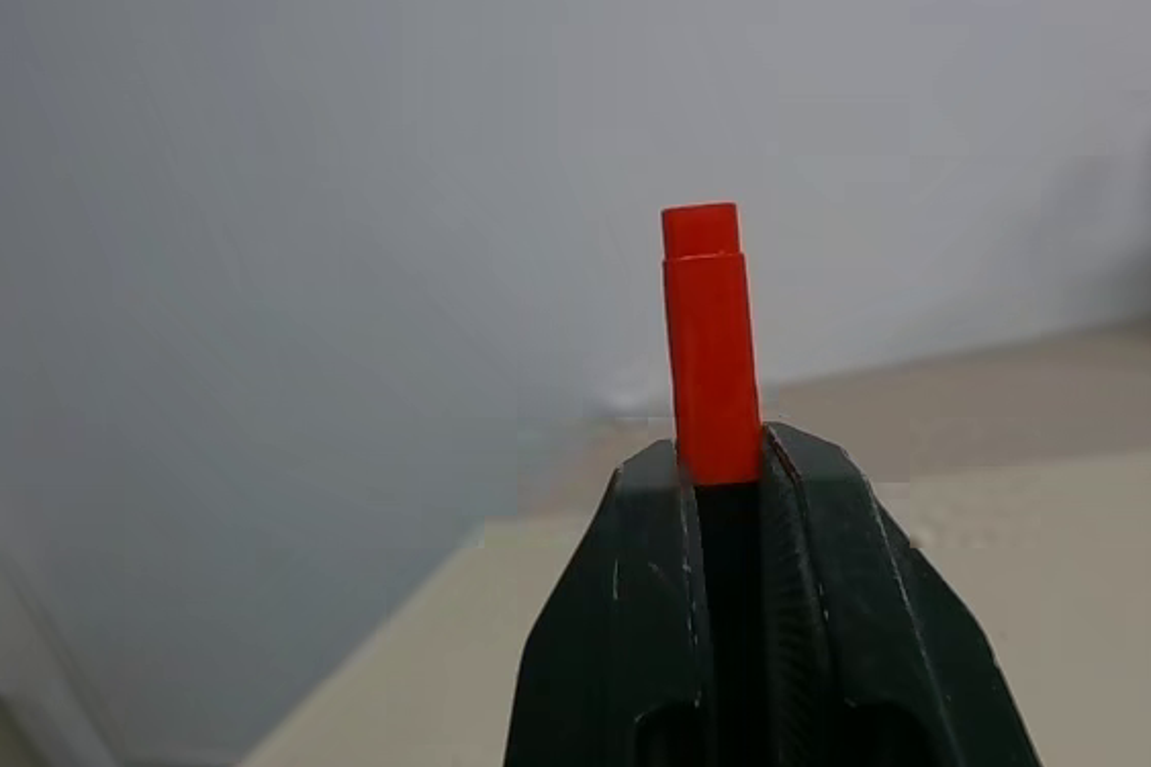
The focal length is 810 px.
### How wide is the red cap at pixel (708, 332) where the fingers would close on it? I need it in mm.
About 10 mm.

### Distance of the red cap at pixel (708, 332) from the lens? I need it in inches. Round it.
About 4 in.

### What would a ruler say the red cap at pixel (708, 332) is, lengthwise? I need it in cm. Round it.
About 3 cm.

